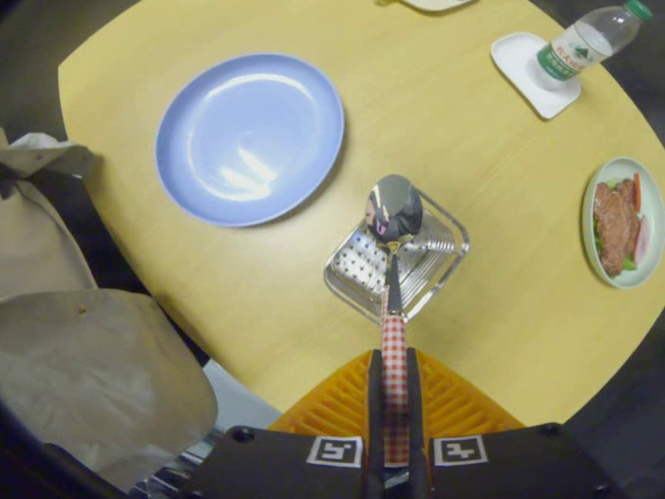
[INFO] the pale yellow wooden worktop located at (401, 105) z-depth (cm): 31.4
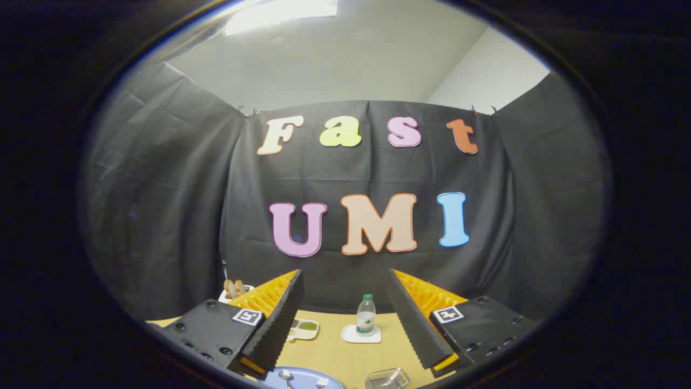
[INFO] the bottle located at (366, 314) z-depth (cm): 44.7
